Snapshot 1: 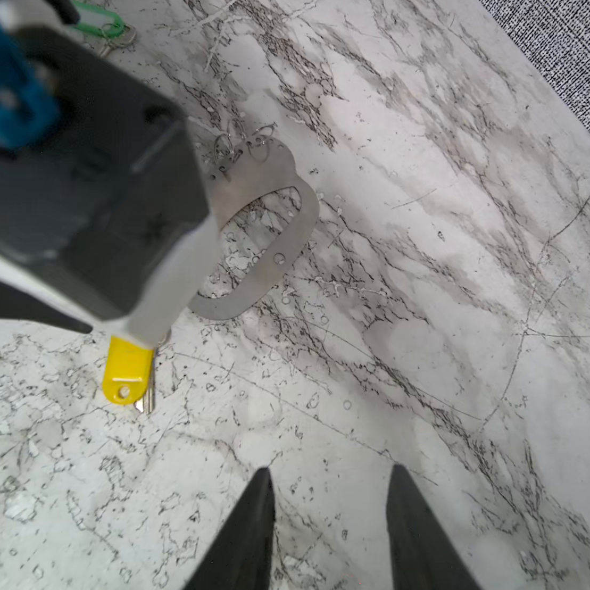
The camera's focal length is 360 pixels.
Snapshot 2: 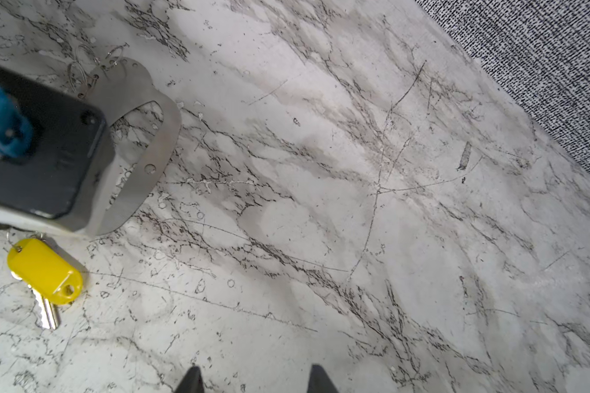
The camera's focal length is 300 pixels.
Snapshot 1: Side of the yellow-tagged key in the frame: left.
